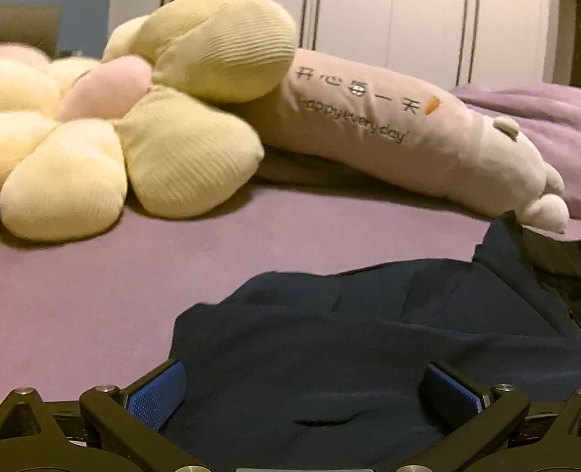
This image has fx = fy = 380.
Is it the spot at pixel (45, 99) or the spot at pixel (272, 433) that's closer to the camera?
Comparing the spot at pixel (45, 99) with the spot at pixel (272, 433), the nearer to the camera is the spot at pixel (272, 433).

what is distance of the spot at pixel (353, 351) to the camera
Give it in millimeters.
The range from the camera to the spot at pixel (353, 351) is 145mm.

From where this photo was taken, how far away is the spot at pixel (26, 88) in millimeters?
The distance between the lens and the spot at pixel (26, 88) is 422mm.

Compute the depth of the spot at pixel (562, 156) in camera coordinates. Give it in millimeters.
The image puts the spot at pixel (562, 156) at a depth of 501mm.

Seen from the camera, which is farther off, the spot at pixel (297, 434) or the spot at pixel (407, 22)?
When the spot at pixel (297, 434) and the spot at pixel (407, 22) are compared by camera distance, the farther is the spot at pixel (407, 22).

